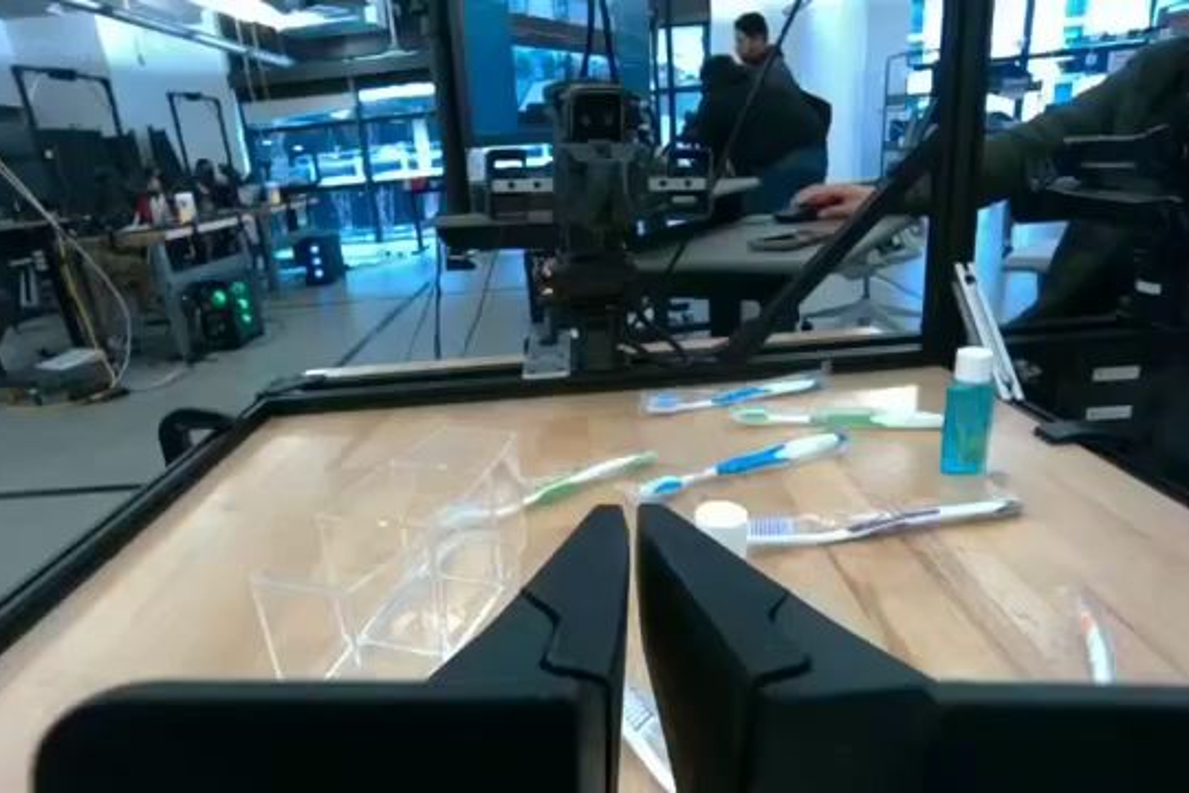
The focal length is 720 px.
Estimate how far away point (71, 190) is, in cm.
409.5
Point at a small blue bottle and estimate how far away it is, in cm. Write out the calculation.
Position in the image: (972, 386)
Edge pixels: (961, 473), (977, 349)
Apparent size = √((977 - 961)² + (473 - 349)²) = 125 px
Actual size ≈ 9.0 cm
Distance from the camera = focal length × actual size / apparent size = 720 × 9.0 / 125 = 51.8 cm
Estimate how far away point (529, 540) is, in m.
0.475
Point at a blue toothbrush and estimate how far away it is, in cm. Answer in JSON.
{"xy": [809, 448], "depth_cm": 55.7}
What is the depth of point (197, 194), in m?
4.767
